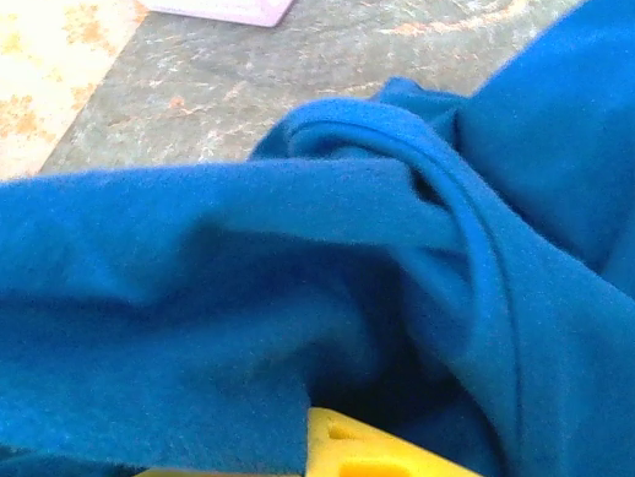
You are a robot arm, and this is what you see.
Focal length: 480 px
**Question:** I want to know how far the t-shirt at (216, 330) is from the camera.
**Answer:** approx. 7.2cm

**Question:** Compare the surface at (454, 53) with the surface at (498, 238): which one is closer to the camera?
**Answer:** the surface at (498, 238)

**Question:** Let me know whether the surface at (530, 435) is farther from the camera than 19cm. Answer yes or no.
**Answer:** no

